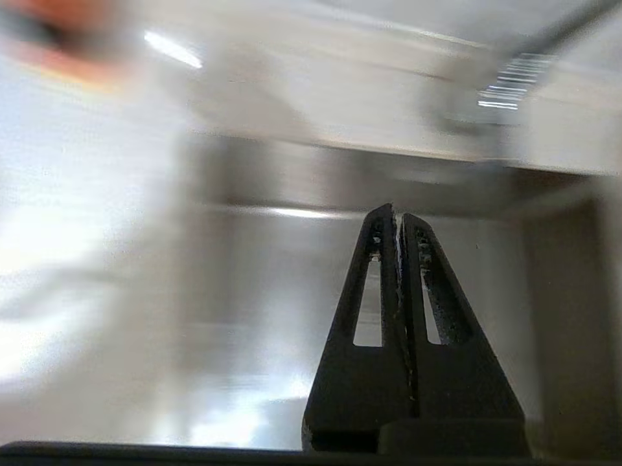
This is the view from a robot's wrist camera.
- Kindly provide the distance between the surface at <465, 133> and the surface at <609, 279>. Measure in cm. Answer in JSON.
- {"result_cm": 27.4}
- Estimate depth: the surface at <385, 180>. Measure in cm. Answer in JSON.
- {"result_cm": 44.2}
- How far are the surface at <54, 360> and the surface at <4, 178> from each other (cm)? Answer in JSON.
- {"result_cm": 13.2}
